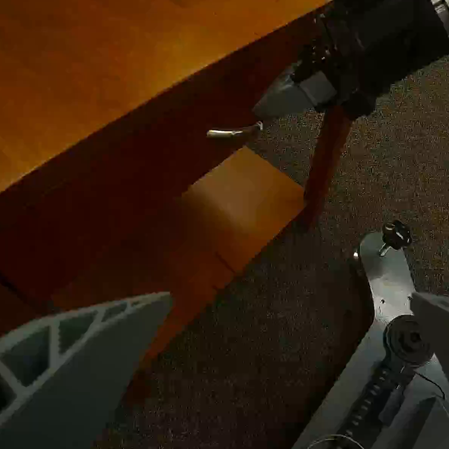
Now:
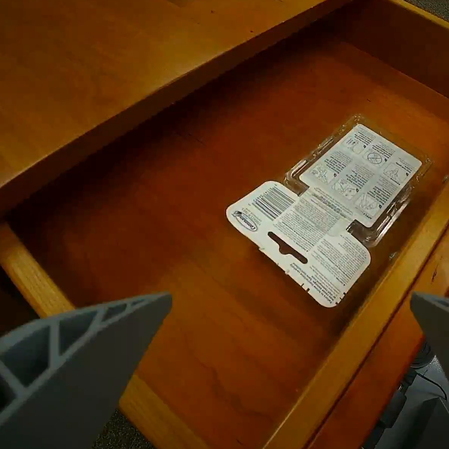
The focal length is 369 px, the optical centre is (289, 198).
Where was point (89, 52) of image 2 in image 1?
[94, 53]
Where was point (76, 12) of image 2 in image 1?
[81, 12]
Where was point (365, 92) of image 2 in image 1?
hidden
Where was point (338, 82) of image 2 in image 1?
hidden
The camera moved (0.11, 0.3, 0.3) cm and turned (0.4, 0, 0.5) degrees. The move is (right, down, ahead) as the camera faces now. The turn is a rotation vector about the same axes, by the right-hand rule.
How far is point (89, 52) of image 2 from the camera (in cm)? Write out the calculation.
In image 1: (94, 53)
Lens distortion: too large to triangulate
Depth by eye ≈ 24.0 cm
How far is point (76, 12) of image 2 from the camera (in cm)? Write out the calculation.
In image 1: (81, 12)
Lens distortion: too large to triangulate
Depth by eye ≈ 26.9 cm
